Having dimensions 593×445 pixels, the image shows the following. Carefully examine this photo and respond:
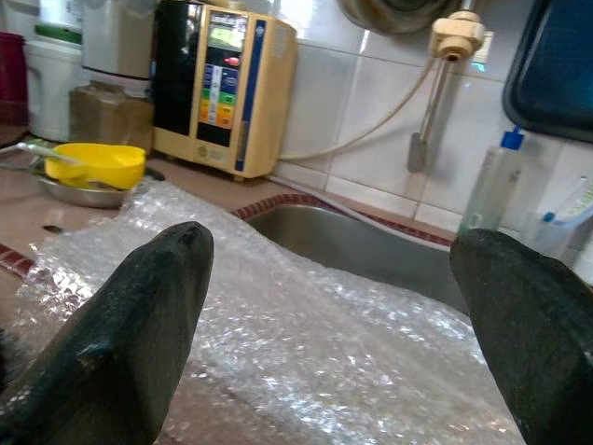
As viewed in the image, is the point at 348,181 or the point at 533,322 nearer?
the point at 533,322

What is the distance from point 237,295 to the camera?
0.967 feet

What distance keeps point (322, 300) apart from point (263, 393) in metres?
0.096

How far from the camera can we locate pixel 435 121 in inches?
26.58

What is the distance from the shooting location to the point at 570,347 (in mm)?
61

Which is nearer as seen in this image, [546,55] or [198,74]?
[546,55]

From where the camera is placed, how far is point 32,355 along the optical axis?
29.6cm

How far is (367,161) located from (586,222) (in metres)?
0.373

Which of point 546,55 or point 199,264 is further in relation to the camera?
point 546,55

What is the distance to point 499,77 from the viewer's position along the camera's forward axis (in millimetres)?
627

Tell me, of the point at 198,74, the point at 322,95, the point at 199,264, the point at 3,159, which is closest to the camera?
the point at 199,264

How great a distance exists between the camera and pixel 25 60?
2.379 ft

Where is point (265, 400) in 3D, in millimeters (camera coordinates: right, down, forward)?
(-20, 110, 232)

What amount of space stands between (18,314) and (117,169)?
20.0cm

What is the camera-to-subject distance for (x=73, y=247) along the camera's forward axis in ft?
1.085

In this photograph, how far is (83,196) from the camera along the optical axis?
0.447 metres

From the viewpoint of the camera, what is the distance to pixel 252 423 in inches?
9.16

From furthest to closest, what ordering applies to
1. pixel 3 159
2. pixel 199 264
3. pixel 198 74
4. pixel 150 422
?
pixel 198 74, pixel 3 159, pixel 199 264, pixel 150 422

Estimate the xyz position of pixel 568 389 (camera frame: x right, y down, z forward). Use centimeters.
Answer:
(4.5, 2.8, 6.2)

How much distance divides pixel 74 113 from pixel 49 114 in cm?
7.1

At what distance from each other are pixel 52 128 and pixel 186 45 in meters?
0.291

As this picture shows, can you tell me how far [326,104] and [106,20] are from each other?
1.341 ft

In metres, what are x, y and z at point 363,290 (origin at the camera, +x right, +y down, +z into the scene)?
(0.060, 0.062, 0.339)
